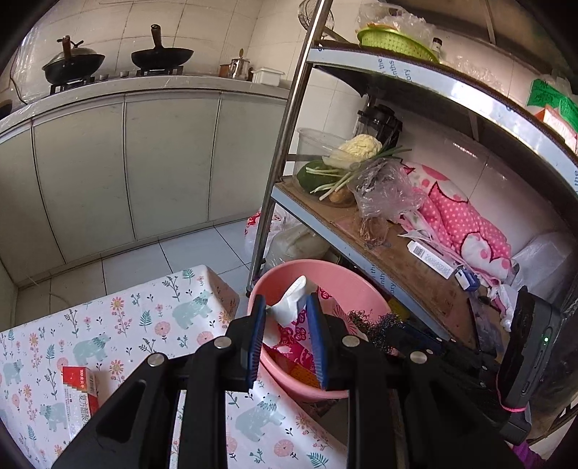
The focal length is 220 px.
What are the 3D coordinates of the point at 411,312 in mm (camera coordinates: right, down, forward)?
(254, 138, 391)

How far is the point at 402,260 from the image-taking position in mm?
431

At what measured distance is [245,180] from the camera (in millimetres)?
1112

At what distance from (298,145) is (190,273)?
0.40 m

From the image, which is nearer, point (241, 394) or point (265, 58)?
point (241, 394)

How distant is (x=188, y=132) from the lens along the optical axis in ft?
2.47

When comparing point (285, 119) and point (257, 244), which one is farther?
point (257, 244)

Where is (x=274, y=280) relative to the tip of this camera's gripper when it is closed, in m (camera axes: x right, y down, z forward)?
(-0.019, 0.017, 0.200)

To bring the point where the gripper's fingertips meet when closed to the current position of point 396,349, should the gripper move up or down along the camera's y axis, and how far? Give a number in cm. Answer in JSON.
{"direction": "down", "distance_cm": 5.9}

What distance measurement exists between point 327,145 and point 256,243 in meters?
0.41

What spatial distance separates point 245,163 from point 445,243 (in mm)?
934

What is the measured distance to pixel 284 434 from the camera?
181mm

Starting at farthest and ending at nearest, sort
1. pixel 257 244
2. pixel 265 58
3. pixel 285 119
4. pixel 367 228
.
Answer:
pixel 265 58 > pixel 257 244 > pixel 285 119 > pixel 367 228

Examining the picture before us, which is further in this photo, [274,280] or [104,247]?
[104,247]

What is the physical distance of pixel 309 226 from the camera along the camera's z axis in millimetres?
549

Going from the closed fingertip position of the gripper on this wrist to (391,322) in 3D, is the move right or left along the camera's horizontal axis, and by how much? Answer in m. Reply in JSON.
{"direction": "right", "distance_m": 0.102}

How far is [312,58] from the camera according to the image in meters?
0.38

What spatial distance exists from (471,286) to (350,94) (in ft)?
2.66

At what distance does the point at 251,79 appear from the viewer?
95.8cm

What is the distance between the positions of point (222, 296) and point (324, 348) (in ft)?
1.09

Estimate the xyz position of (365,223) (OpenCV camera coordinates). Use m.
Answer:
(0.167, -0.048, 0.456)

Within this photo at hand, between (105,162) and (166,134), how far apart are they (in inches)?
10.56

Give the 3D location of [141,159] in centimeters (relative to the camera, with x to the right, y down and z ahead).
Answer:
(-56.8, -33.7, 68.6)

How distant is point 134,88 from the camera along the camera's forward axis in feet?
1.59

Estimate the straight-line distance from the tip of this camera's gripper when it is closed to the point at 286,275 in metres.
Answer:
0.22

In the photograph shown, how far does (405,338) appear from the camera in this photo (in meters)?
0.17

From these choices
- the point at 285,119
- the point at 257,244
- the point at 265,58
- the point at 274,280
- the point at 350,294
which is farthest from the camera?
the point at 265,58
